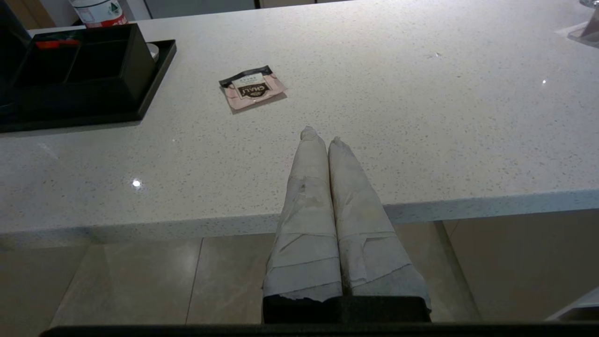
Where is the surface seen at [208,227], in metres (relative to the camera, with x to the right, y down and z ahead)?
(-0.104, 0.063, 0.336)

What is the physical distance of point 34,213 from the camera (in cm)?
35.1

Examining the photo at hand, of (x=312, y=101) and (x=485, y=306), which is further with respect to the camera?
(x=485, y=306)

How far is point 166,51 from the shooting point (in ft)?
1.899

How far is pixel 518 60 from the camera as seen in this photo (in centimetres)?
49.4

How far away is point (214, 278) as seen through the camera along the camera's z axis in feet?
4.044

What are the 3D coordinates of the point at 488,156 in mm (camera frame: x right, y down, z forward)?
(224, -18, 361)

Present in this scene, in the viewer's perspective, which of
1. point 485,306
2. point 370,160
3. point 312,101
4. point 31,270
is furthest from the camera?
point 31,270

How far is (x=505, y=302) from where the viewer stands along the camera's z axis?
2.745 feet

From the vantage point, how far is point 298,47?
0.577m

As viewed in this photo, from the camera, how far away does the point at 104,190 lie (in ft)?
1.208

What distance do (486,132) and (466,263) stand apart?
2.616 feet

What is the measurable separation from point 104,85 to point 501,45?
25.47 inches

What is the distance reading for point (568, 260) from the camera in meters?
0.609

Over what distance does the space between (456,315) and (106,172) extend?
111.0 centimetres

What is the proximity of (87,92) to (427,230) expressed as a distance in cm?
119.4

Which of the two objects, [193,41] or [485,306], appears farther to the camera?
[485,306]

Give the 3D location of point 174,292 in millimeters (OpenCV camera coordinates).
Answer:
(-506, 484, 1204)

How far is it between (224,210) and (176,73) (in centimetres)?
33.4

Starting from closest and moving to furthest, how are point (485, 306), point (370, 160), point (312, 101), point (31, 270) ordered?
1. point (370, 160)
2. point (312, 101)
3. point (485, 306)
4. point (31, 270)

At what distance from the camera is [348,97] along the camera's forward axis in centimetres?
45.9

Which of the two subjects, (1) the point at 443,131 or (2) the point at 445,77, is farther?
(2) the point at 445,77

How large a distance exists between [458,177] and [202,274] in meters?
1.153
